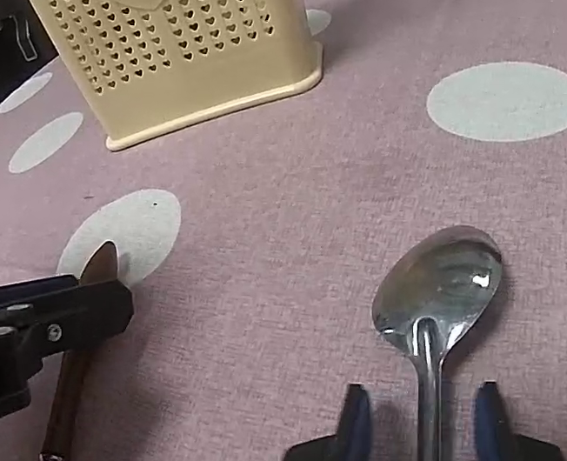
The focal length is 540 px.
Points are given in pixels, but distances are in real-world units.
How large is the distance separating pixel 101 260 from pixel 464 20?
0.777ft

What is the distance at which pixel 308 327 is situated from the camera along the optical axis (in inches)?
6.36

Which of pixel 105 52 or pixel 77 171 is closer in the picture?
pixel 105 52

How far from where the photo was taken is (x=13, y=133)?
0.43 metres

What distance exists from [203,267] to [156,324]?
0.03 m

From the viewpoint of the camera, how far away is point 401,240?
6.88 inches

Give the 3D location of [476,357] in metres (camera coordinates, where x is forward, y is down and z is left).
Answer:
(0.133, 0.034, -0.050)

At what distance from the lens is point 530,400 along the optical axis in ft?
0.39

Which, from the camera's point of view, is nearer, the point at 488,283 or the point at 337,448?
the point at 337,448

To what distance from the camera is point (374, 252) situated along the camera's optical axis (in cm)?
17.5

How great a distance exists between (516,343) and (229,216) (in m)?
0.13

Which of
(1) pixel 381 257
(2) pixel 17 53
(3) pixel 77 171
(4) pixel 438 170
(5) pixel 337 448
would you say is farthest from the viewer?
(2) pixel 17 53

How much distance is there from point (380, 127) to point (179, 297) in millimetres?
111

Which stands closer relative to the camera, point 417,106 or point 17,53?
point 417,106

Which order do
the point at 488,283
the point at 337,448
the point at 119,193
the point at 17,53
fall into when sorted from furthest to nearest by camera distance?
the point at 17,53 > the point at 119,193 > the point at 488,283 > the point at 337,448

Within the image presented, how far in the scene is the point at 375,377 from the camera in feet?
0.46

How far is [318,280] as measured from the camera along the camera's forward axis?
174mm

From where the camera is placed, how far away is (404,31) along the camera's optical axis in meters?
0.30

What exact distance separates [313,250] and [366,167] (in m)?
0.05

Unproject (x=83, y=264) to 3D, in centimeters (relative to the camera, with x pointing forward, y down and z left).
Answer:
(23.3, 1.4, 9.2)

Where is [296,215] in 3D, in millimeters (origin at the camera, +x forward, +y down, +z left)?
(203, -6, -5)

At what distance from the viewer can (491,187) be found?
0.585 feet

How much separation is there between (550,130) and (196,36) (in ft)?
0.58
